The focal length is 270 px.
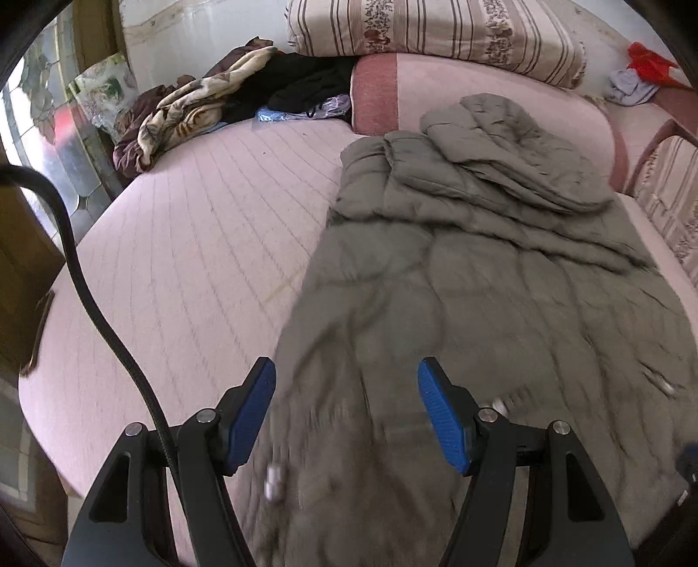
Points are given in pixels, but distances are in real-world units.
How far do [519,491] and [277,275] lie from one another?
267 millimetres

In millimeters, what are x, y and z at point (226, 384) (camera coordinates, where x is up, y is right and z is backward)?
(-71, -95, -185)

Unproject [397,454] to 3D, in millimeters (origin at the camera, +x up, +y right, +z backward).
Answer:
(-90, 28, -129)

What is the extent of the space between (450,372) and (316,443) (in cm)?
9.2

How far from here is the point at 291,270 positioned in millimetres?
259

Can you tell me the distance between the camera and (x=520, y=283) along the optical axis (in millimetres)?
204

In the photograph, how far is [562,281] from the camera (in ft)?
0.68

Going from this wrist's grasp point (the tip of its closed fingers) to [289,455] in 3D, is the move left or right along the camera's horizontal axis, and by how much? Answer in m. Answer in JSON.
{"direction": "left", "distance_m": 0.032}

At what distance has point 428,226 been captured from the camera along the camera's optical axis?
0.814 ft

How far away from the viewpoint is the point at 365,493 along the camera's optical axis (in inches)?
4.22

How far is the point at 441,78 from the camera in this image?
41.5cm

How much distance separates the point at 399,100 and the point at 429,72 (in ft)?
0.34

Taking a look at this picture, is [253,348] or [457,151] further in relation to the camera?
[457,151]

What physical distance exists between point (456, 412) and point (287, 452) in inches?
4.01

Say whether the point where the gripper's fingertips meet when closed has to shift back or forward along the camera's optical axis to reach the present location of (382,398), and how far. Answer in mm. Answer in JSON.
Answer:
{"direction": "forward", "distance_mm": 21}

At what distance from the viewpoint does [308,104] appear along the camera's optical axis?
0.53 m

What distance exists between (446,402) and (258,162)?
47.1 cm

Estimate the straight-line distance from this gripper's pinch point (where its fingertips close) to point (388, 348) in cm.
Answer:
5.0

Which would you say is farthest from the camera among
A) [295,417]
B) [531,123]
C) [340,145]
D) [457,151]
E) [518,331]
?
[340,145]

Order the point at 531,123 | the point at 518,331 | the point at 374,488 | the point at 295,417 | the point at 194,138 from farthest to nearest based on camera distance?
the point at 194,138, the point at 531,123, the point at 518,331, the point at 295,417, the point at 374,488

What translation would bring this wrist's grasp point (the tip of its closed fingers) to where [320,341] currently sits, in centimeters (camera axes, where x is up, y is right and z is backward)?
(0.4, -1.7, -3.7)

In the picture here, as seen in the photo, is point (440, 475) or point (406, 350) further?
point (406, 350)

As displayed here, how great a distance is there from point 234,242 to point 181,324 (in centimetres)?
11.6

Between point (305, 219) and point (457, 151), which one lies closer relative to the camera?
point (457, 151)

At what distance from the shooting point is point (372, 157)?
0.28 meters

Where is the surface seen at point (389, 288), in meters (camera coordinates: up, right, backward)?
(0.003, 0.031, -0.199)

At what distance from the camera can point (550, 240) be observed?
0.23m
